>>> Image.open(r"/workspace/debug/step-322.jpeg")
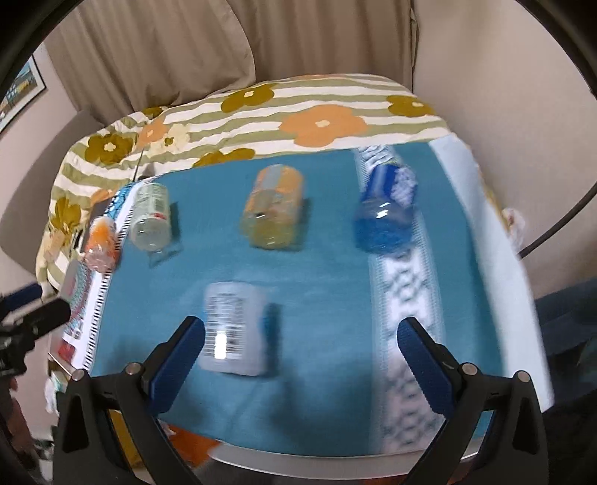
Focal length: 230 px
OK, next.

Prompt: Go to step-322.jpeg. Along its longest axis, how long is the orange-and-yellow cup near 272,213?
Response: Roughly 9.9 cm.

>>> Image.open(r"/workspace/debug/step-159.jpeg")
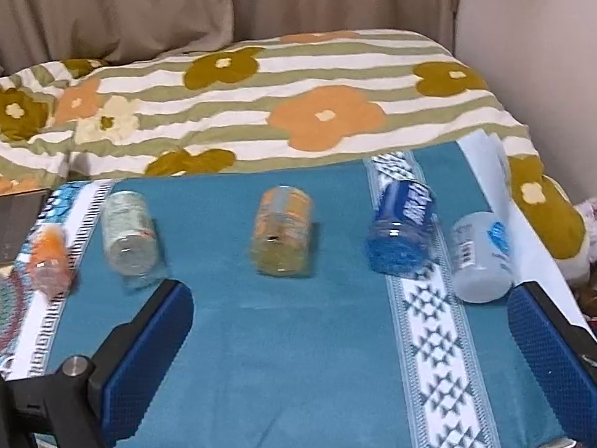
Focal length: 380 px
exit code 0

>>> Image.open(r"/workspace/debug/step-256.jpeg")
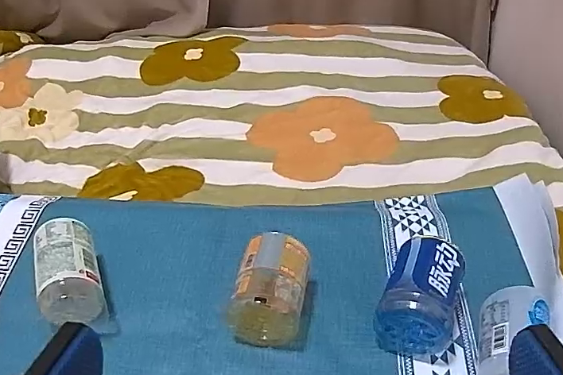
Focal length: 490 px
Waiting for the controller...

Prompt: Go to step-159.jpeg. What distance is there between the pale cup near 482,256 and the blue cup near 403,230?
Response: Roughly 8.0 cm.

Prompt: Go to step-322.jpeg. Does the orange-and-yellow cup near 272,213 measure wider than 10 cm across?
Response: No.

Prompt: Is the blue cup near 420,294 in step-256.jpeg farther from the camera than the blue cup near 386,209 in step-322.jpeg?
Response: Yes.

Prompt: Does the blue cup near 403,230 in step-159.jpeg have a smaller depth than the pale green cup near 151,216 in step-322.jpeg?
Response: No.

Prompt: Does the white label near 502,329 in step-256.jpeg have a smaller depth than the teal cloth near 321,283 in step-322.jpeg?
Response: No.

